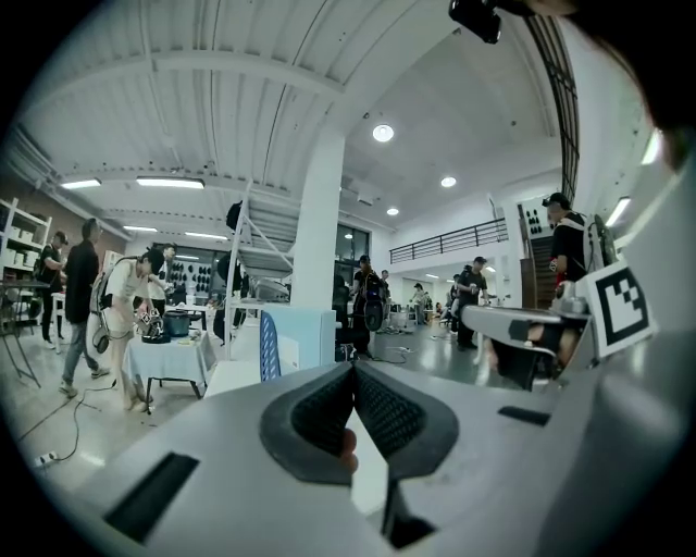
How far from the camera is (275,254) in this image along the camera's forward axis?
1.217 metres

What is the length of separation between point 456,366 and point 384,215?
24.831 ft

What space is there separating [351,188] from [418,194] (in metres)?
2.874

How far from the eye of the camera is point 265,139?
1.502 meters

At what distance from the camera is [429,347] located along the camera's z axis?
275.5cm

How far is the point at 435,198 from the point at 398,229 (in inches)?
96.57

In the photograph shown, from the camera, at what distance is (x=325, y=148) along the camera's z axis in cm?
121.2

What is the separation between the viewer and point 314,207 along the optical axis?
44.87 inches

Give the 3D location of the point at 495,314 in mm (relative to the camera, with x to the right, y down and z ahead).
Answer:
(135, 33, 123)

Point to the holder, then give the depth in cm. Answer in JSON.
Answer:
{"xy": [272, 346], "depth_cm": 36.5}

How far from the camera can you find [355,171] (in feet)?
18.109

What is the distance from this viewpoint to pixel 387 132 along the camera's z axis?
10.799 feet

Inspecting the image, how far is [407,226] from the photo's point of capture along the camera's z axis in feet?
25.393

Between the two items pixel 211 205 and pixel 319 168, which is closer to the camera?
pixel 319 168

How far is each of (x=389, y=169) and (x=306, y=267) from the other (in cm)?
608.2

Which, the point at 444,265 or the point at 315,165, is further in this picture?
the point at 444,265

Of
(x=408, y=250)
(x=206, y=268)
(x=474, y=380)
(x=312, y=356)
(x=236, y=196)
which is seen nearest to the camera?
(x=312, y=356)

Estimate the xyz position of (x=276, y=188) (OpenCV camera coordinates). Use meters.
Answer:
(-1.286, -1.586, 2.497)
